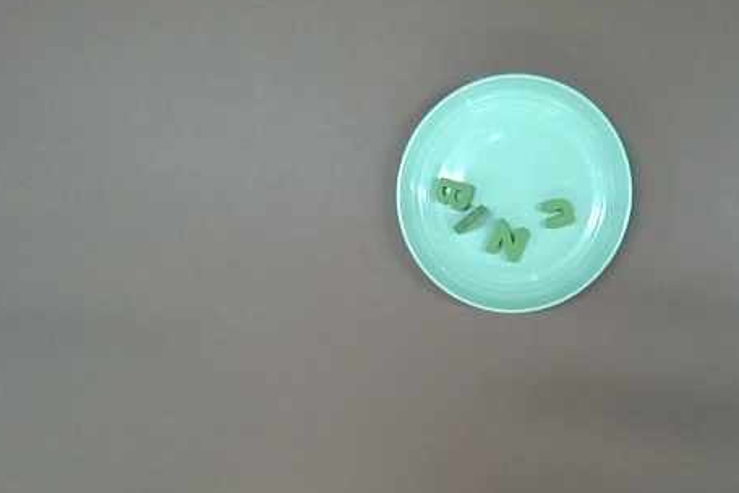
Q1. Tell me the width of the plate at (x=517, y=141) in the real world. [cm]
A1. Approximately 19.9 cm.

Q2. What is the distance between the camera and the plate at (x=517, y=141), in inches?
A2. I'd estimate 21.4 in.

